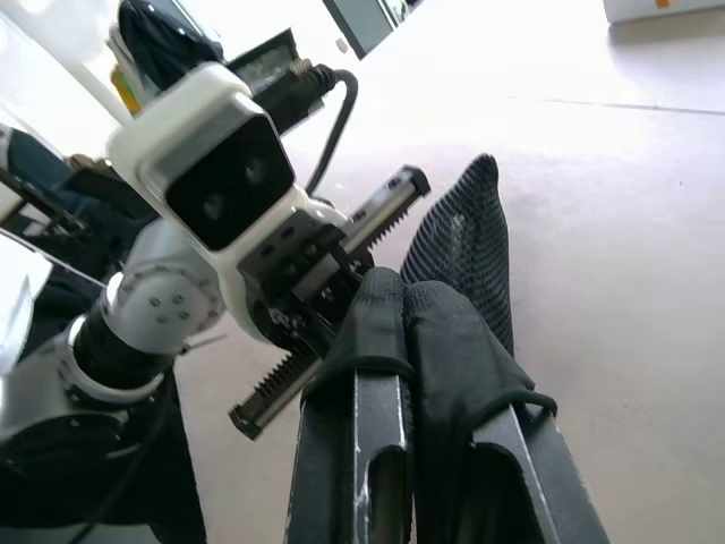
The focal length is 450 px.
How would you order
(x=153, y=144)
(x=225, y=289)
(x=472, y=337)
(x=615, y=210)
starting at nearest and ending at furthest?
1. (x=472, y=337)
2. (x=153, y=144)
3. (x=225, y=289)
4. (x=615, y=210)

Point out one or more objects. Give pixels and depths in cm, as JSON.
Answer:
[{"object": "pouch", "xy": [465, 244], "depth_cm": 19.9}]

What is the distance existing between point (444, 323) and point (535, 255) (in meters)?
0.20

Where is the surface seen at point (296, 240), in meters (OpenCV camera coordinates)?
(-0.021, -0.010, 0.159)

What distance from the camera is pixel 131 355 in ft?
0.81

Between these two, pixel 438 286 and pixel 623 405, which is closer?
pixel 438 286

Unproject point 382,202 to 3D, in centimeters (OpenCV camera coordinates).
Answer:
(1.0, -2.5, 16.6)

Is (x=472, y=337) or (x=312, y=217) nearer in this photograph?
(x=472, y=337)

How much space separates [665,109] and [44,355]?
1.346 feet

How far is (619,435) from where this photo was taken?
0.17 metres

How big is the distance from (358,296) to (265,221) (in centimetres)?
8.7

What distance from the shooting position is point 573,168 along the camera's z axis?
0.28 metres

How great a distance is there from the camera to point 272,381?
0.17 m

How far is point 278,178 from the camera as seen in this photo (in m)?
0.15

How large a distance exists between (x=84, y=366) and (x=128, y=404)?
0.122 feet

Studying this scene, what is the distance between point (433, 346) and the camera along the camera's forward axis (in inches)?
2.61

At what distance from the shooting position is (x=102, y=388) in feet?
0.84

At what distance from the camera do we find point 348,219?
165 millimetres
